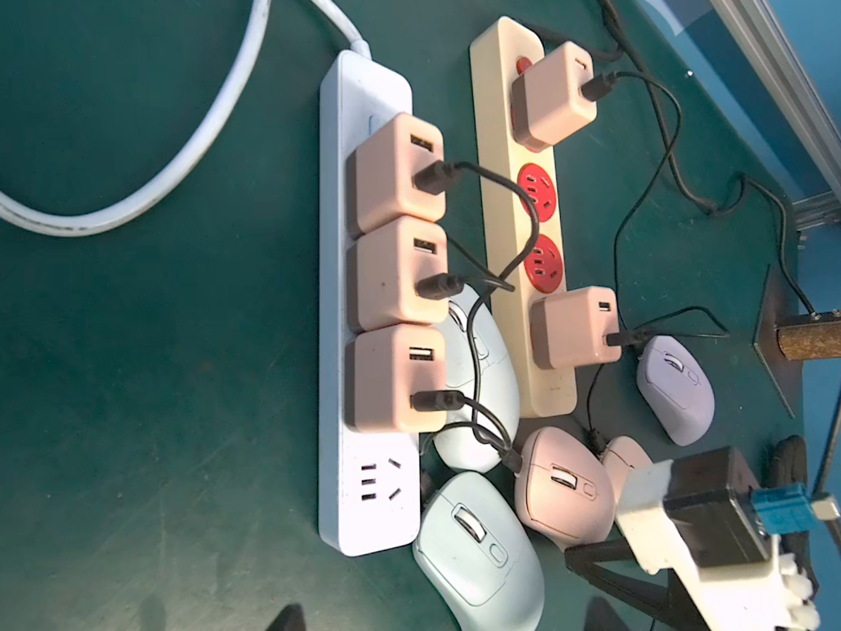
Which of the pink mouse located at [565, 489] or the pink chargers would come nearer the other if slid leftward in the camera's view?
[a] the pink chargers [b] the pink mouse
[b] the pink mouse
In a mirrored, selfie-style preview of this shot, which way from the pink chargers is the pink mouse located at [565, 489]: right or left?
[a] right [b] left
[b] left
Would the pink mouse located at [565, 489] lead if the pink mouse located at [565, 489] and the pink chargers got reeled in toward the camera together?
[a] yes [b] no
[b] no
